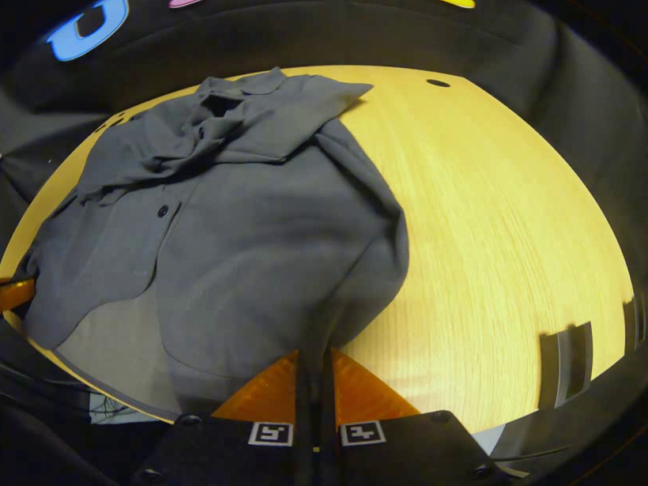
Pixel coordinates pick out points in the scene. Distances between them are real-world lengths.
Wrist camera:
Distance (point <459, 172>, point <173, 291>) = 28 cm
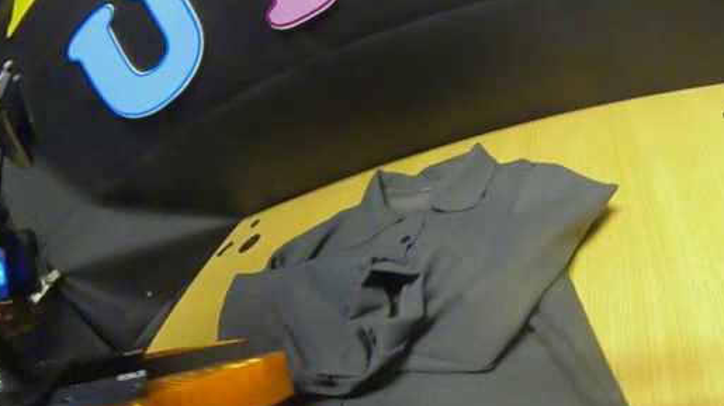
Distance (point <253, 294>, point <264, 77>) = 38 cm
